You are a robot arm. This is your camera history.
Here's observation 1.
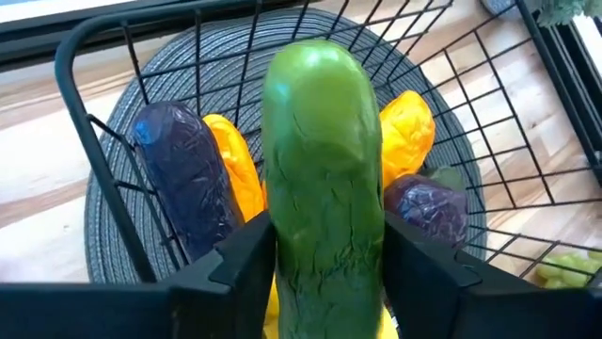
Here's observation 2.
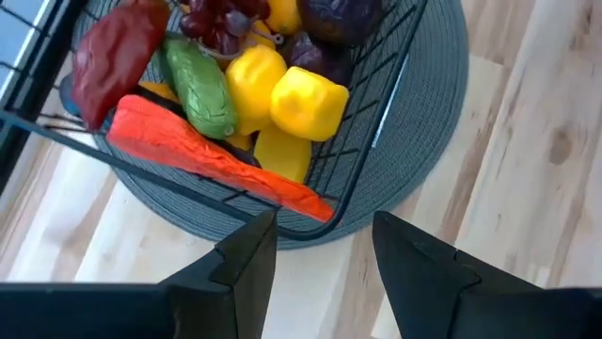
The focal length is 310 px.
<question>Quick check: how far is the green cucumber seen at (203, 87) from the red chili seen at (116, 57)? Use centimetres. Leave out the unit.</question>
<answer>5.8</answer>
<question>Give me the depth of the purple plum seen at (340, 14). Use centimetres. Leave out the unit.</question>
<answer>20.0</answer>
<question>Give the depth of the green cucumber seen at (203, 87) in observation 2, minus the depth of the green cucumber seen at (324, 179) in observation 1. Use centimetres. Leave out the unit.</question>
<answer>9.1</answer>
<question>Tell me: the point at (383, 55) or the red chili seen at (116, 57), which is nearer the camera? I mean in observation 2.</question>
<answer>red chili seen at (116, 57)</answer>
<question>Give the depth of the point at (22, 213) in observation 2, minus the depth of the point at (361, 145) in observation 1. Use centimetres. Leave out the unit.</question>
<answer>19.6</answer>
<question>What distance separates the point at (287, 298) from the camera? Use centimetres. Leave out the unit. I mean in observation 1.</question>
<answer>9.8</answer>
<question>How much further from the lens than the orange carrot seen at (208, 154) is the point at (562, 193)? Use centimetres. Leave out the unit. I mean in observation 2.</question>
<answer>10.5</answer>
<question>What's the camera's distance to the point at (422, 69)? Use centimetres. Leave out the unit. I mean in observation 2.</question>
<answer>28.7</answer>
